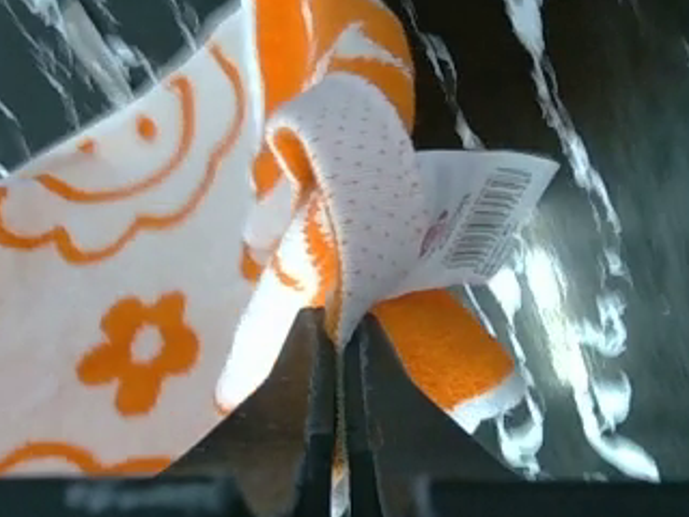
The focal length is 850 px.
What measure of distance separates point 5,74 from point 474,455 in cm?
39.9

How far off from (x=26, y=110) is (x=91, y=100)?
47 mm

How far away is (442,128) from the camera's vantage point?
0.323 meters

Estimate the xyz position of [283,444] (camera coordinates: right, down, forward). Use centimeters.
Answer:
(-0.6, 1.9, 8.6)

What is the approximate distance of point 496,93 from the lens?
0.306 metres

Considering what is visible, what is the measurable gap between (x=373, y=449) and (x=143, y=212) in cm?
27.3

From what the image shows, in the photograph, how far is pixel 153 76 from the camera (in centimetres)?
37.7

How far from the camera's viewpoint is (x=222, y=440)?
0.290 ft

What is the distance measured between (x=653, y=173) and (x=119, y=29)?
0.237 meters

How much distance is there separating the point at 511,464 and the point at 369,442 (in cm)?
30.5

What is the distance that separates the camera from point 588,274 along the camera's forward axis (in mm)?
320

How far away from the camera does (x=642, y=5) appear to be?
10.63 inches

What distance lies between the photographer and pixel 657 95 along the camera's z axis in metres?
0.280

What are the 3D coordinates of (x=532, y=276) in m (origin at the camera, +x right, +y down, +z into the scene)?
(0.074, 0.007, 0.330)

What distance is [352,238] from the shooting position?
13.8 centimetres

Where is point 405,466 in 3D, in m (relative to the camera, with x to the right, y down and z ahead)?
(0.006, 0.019, 0.080)

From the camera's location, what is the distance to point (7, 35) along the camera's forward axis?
40.8 centimetres

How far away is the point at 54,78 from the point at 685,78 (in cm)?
28.7
